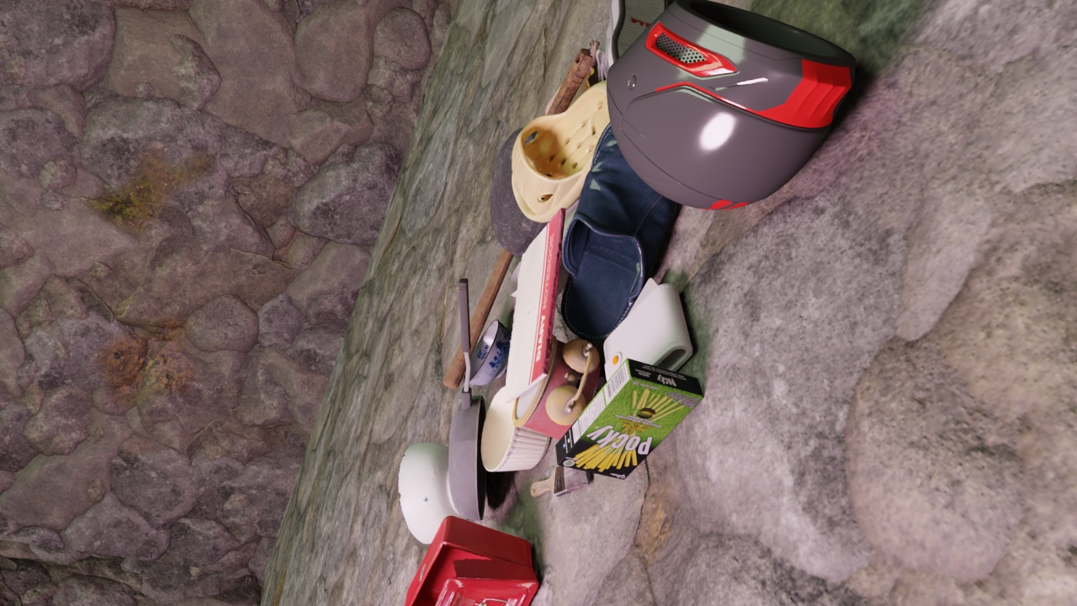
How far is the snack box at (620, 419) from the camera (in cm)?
76.8
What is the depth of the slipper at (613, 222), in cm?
85.6
